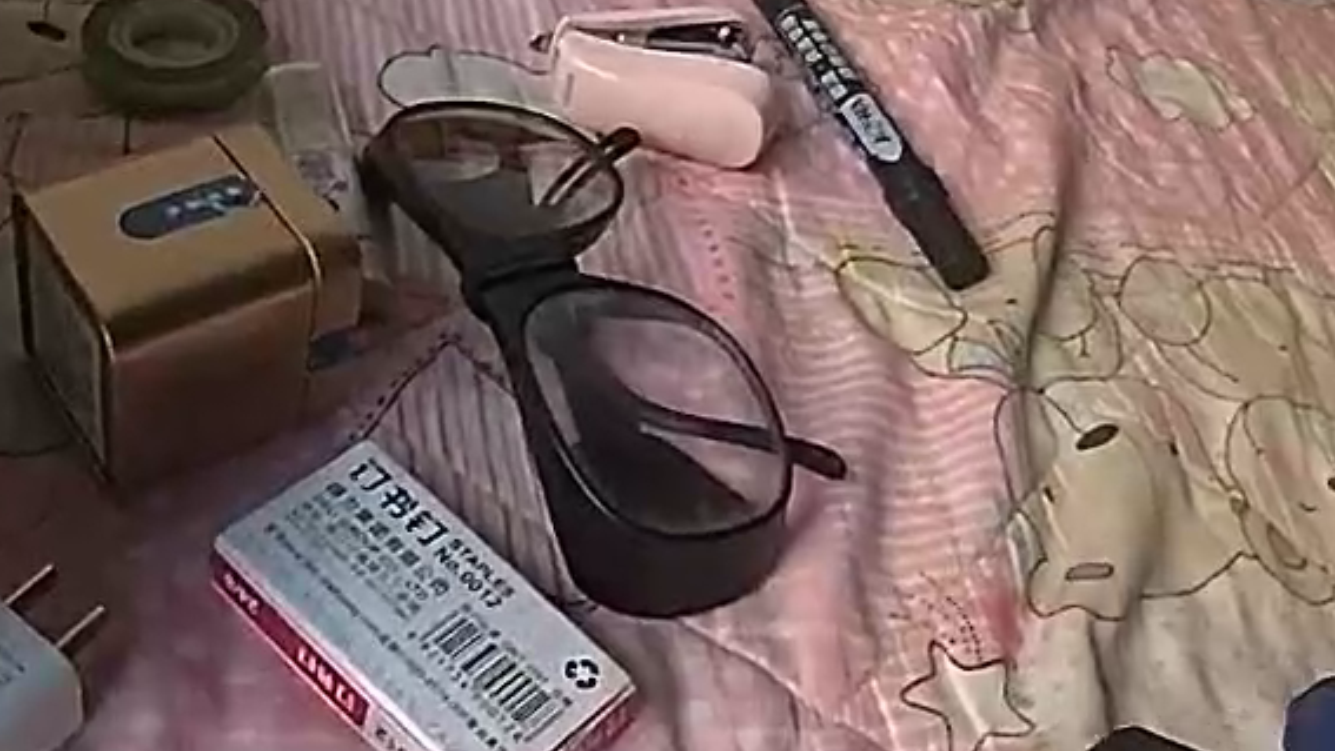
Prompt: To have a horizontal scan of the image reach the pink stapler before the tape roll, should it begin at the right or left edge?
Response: Right

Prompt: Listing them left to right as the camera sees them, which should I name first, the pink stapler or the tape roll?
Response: The tape roll

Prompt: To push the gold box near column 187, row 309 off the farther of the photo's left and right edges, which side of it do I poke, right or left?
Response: Left

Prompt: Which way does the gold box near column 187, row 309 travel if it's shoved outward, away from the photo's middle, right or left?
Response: Left

